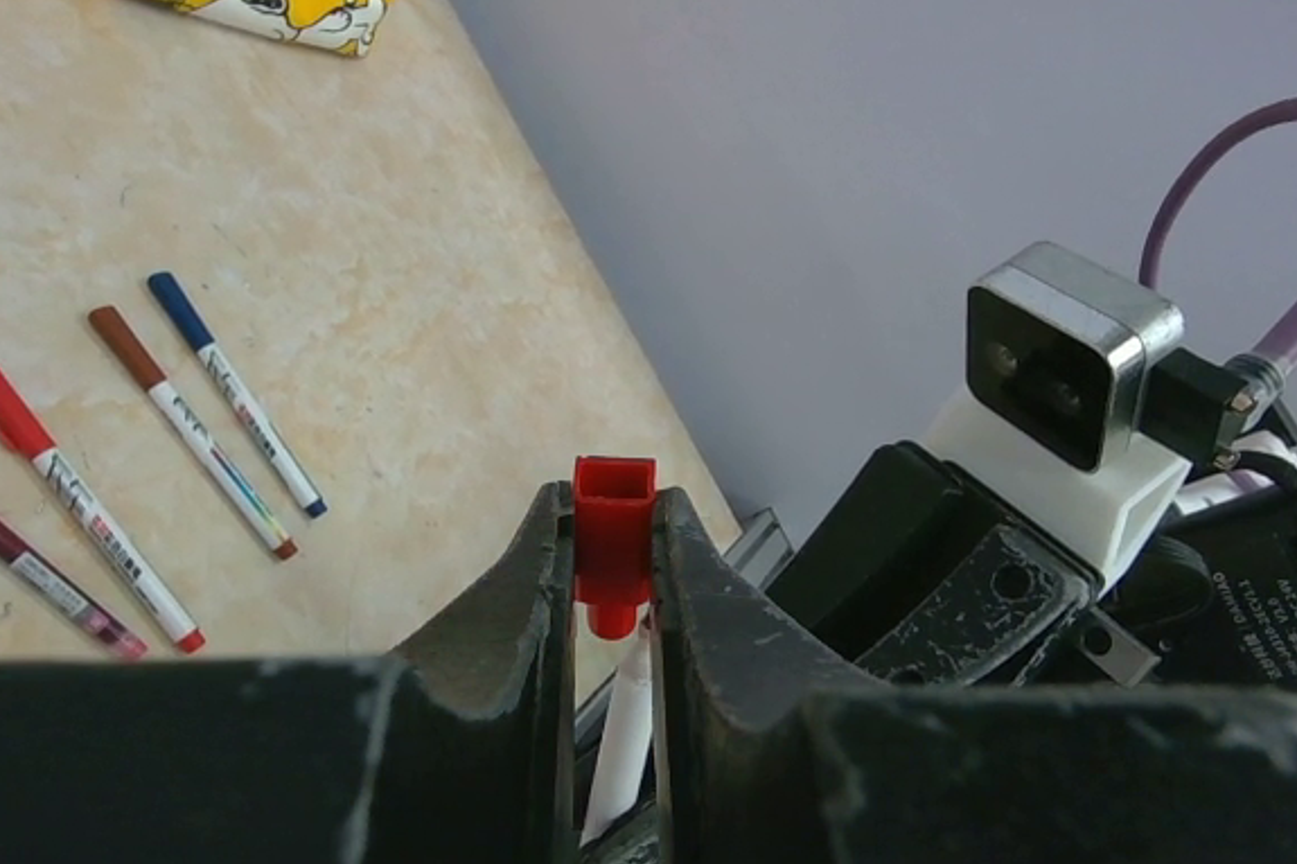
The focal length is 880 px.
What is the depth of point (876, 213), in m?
0.726
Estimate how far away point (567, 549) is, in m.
0.117
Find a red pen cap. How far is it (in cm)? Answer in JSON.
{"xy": [19, 427], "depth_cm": 34.2}
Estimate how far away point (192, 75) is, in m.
0.512
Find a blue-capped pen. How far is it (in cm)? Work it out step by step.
Location: (163, 283)
Edges: (155, 273), (317, 514)
Apparent span = √((317 - 155)² + (514 - 273)²) = 290 px
True span ≈ 14.0 cm
Depth = focal length × true span / apparent span = 880 × 14.0 / 290 = 42.5 cm
